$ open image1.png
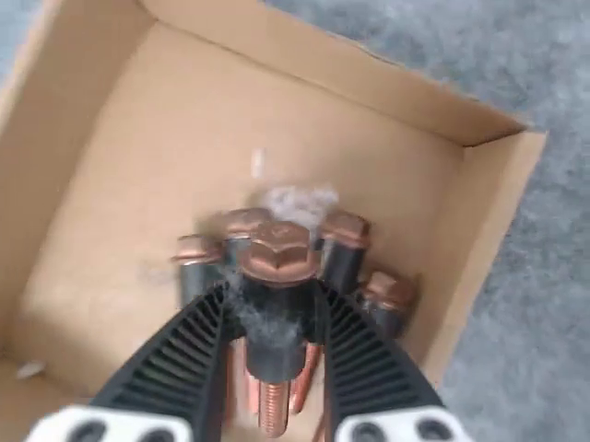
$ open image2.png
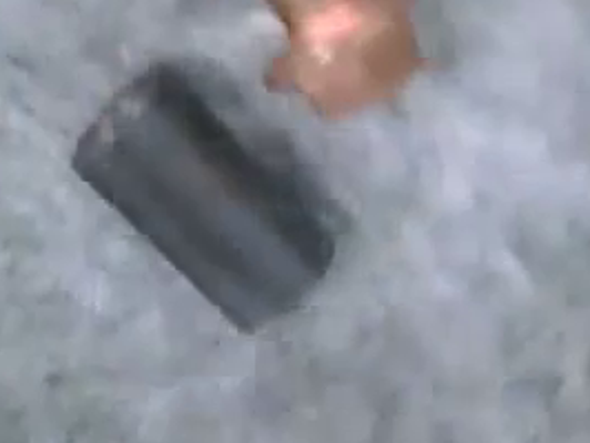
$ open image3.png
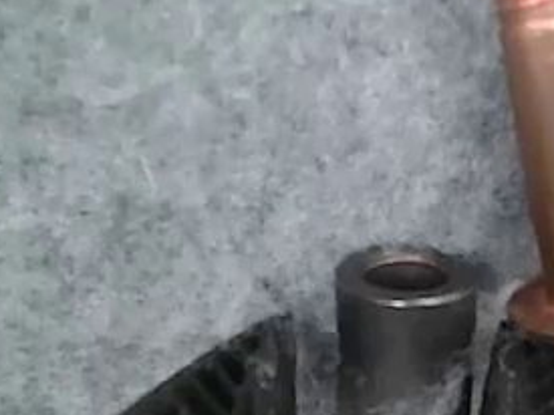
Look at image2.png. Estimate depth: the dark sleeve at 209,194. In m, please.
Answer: 0.137
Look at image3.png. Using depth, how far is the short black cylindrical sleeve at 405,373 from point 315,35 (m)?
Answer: 0.045
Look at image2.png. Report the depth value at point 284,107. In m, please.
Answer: 0.143
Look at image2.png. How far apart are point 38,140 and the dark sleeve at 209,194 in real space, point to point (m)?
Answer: 0.028
